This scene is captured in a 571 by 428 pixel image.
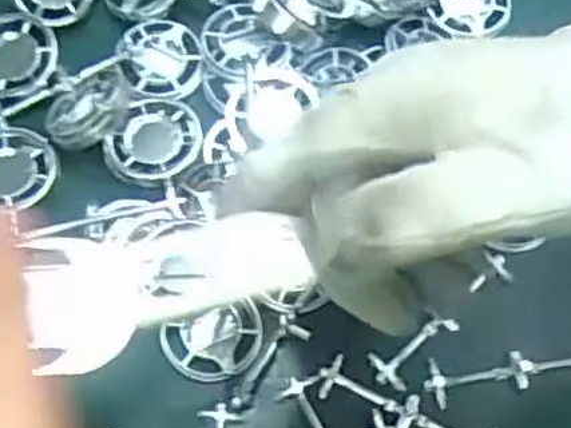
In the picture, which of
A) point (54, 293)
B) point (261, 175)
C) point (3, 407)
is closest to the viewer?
point (3, 407)

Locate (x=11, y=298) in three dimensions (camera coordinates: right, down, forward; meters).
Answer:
(-0.074, 0.023, 0.228)

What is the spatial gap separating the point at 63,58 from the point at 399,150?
0.614 feet

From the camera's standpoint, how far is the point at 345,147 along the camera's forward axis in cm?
24.8

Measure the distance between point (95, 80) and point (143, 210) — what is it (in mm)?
65

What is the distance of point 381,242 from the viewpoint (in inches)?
8.62

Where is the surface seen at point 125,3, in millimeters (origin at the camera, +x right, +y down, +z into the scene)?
(-72, -95, 386)

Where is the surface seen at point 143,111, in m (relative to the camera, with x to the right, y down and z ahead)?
(-0.059, -0.043, 0.358)

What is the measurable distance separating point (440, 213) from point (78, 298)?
9.9cm

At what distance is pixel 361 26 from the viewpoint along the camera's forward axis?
380mm

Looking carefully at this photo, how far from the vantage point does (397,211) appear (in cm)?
22.2

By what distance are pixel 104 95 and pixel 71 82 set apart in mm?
23

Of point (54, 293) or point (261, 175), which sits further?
point (261, 175)

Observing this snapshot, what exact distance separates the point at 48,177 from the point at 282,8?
0.123 meters

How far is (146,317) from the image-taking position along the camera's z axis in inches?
9.14

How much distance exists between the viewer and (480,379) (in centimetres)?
34.0

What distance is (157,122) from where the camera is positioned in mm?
354

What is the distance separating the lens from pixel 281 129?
0.358 meters

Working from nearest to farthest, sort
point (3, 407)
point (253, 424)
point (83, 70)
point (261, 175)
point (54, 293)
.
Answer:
1. point (3, 407)
2. point (54, 293)
3. point (261, 175)
4. point (253, 424)
5. point (83, 70)

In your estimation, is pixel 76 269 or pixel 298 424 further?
pixel 298 424

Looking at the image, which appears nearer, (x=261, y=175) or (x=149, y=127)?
(x=261, y=175)

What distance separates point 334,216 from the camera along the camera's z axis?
0.718 ft

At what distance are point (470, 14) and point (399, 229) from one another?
0.206 metres
